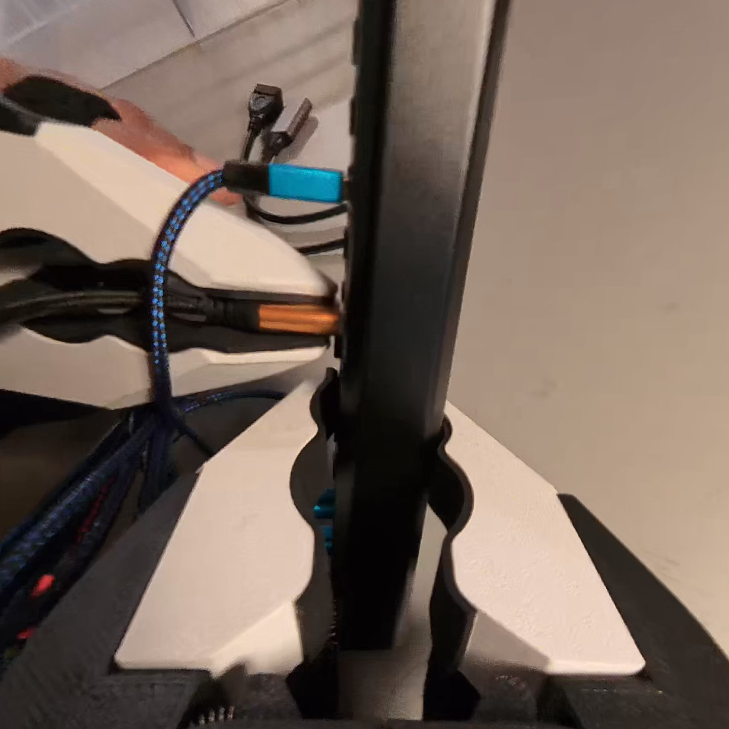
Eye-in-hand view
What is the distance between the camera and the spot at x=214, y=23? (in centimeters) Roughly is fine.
44 centimeters.
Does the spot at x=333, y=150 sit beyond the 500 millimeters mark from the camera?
Nope.
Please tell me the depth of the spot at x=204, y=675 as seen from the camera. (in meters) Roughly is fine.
0.06 meters.
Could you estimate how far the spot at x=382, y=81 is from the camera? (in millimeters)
86 millimeters.
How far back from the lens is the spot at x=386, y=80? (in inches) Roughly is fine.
3 inches.
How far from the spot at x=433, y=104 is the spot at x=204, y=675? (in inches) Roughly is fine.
4 inches.
